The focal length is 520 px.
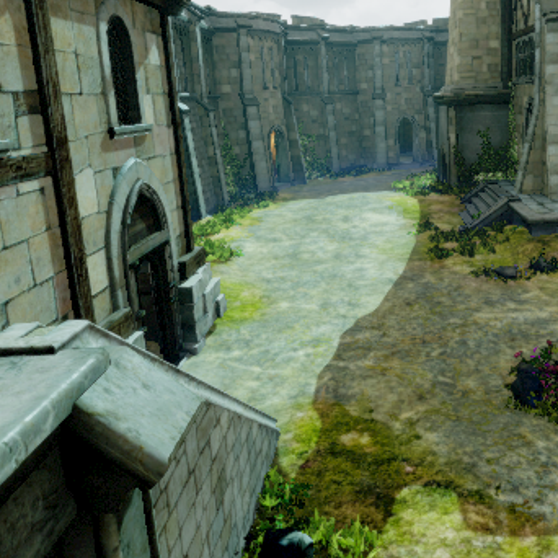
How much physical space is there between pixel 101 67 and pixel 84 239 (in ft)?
9.23

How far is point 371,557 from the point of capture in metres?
6.18

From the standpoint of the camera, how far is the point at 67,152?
305 inches

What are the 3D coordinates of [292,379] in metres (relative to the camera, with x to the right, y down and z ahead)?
(0.35, 1.82, 10.47)

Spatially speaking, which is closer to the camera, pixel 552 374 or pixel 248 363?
pixel 552 374

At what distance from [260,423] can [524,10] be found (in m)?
20.3

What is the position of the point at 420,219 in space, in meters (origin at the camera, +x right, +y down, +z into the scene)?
(5.89, -2.50, 20.95)

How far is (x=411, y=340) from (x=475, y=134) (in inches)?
623

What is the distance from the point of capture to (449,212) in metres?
21.4

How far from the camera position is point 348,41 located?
117ft

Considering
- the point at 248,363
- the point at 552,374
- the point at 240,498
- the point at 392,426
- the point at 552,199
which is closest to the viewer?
the point at 240,498

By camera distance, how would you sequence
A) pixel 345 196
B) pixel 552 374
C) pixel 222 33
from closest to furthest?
pixel 552 374
pixel 345 196
pixel 222 33

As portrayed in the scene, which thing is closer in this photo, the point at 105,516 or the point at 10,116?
the point at 105,516

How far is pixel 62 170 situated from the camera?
7.67 m

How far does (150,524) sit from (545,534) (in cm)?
484

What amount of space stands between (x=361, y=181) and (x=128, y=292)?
24.8 meters

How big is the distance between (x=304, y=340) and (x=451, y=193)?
46.6ft

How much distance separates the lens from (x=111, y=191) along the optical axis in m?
9.13

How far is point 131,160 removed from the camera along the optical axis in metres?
9.69

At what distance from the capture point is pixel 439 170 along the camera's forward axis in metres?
28.3

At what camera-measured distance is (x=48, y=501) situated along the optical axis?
10.5 feet

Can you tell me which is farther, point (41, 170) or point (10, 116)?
point (41, 170)

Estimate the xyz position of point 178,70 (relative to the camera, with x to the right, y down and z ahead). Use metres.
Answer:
(-4.58, -9.73, 24.10)
